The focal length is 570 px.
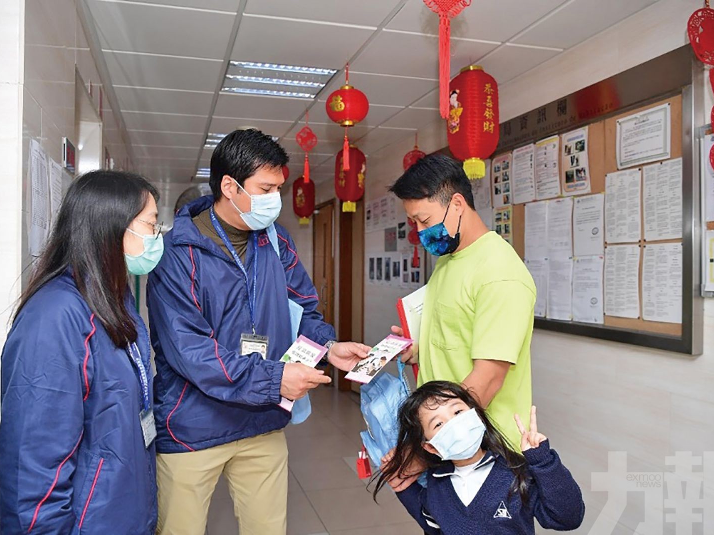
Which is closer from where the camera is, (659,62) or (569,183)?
(659,62)

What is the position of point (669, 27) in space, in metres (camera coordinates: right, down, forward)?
(1.31, -1.01, 2.43)

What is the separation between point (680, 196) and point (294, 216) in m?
6.52

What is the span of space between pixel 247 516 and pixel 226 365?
57 centimetres

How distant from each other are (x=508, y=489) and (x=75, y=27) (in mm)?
2471

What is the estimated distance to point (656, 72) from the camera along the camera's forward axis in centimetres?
246

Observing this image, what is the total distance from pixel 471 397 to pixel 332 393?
17.2ft

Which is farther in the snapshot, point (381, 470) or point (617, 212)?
point (617, 212)

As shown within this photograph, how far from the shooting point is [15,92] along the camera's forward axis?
1.64 m

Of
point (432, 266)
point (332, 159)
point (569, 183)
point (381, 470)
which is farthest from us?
point (332, 159)

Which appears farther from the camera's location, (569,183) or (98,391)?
(569,183)

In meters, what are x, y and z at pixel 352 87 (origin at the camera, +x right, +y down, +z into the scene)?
(-0.02, -1.00, 3.18)

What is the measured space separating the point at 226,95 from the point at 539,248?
2277 mm

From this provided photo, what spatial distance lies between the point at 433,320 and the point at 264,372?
517mm

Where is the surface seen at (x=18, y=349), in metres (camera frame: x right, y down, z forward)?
(-0.63, 0.15, 1.05)

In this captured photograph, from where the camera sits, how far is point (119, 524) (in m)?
1.14

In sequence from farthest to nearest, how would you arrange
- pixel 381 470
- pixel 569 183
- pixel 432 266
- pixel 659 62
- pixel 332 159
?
pixel 332 159
pixel 432 266
pixel 569 183
pixel 659 62
pixel 381 470

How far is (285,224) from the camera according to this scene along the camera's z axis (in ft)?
27.5

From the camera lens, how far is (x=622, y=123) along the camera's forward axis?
266 cm

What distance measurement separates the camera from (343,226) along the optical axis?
6.71 m

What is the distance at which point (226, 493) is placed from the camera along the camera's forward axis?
3.42 metres

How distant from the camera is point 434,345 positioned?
5.52ft

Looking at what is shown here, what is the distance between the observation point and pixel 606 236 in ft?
9.00
